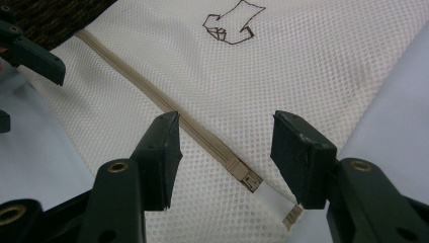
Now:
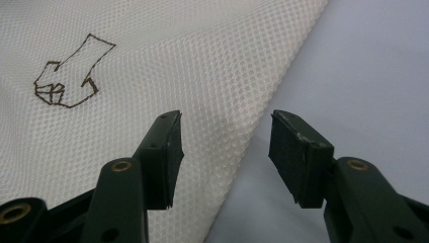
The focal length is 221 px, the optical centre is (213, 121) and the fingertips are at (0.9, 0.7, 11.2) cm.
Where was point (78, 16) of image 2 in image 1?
out of view
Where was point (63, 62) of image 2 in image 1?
[222, 15]
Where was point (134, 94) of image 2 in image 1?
[281, 41]
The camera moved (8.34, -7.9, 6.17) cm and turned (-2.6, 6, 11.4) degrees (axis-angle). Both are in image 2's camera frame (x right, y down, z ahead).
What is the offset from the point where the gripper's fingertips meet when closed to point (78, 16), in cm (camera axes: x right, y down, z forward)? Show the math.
Match in image 1: out of view, so can't triangulate
Depth by eye ≈ 19.9 cm
Right of the camera ≈ -12.4 cm
Down from the camera ≈ -9.5 cm
Offset = (right, down, depth) − fingertips = (-12.4, -9.5, 19.9) − (0.9, 0.7, 11.2) = (-13.3, -10.2, 8.7) cm
Between the fingers? no
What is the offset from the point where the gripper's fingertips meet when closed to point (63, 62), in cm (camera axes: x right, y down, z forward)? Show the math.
Match in image 1: (222, 15)
Lens distortion: small
Without the rotation = (222, 15) rotated by (2.6, -6, -11.4) degrees = (176, 4)
Disparity in x = 176 − 63 = 113 px
Pixels from centre = 176 − 213 = -37 px
Depth = (focal length × move right − pixels from centre × move ahead) / disparity = (221 × 8.34 − (-37) × 6.17) / 113 = (1843.14 − (-228.29)) / 113 = 2071.43 / 113 = 18.3 cm
Right of the camera ≈ -12.6 cm
Down from the camera ≈ -4.9 cm
Offset = (right, down, depth) − fingertips = (-12.6, -4.9, 18.3) − (0.9, 0.7, 11.2) = (-13.5, -5.6, 7.1) cm
Between the fingers? no
